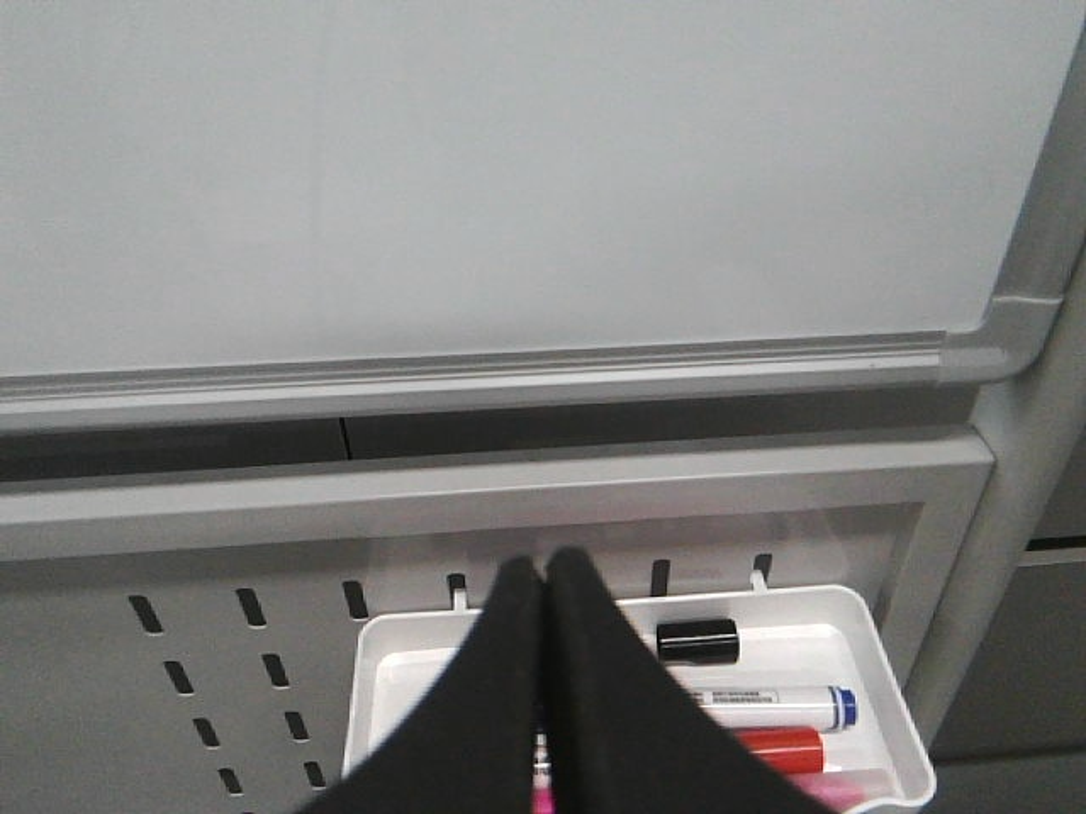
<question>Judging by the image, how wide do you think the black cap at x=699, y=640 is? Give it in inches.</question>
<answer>0.6in</answer>
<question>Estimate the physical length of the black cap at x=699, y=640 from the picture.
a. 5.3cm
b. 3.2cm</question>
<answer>b</answer>
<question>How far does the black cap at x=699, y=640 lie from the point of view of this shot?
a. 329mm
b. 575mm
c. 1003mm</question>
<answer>a</answer>
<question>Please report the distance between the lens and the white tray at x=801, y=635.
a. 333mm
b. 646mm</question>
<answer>a</answer>
